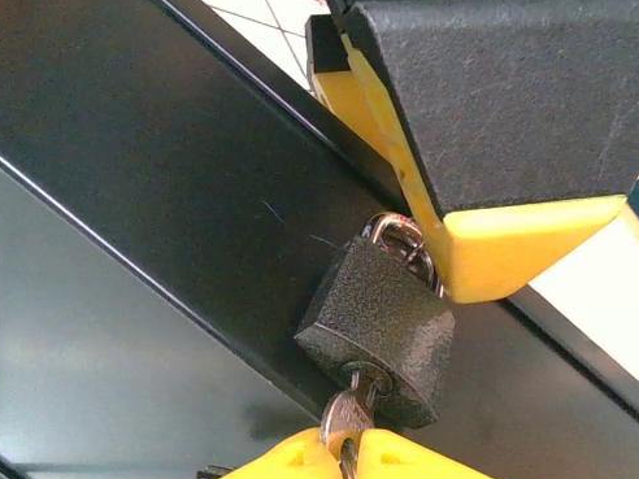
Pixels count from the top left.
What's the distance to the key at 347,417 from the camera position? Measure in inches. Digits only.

3.5

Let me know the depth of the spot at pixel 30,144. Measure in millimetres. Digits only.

97

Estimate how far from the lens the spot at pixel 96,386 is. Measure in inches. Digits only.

5.0

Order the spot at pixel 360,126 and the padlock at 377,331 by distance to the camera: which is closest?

padlock at 377,331

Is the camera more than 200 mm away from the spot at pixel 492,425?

No.

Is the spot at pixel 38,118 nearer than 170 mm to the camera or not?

Yes.

